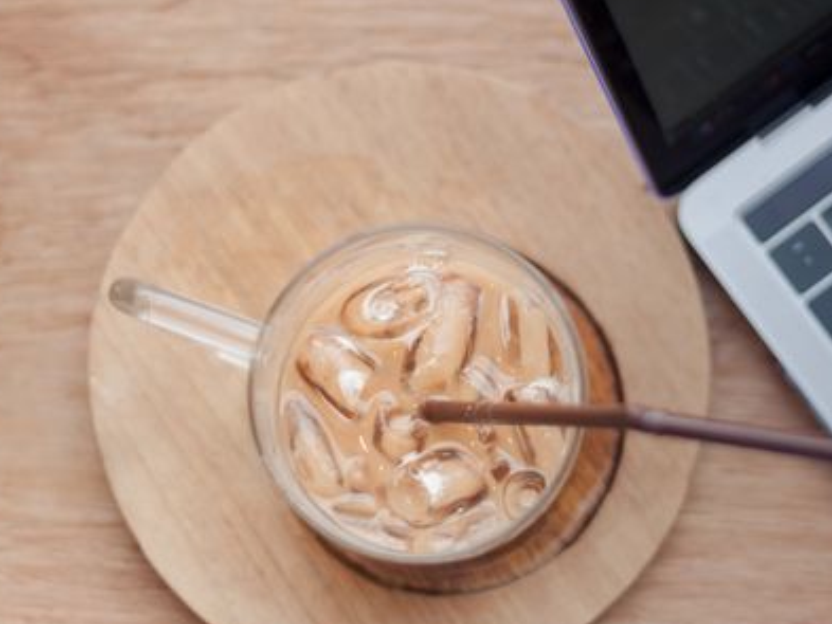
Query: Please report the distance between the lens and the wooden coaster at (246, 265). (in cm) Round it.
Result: ~72 centimeters
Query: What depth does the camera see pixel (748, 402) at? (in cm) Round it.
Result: ~73 centimeters
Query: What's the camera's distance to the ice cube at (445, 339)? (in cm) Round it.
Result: ~70 centimeters
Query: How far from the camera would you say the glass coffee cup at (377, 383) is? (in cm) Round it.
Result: ~70 centimeters
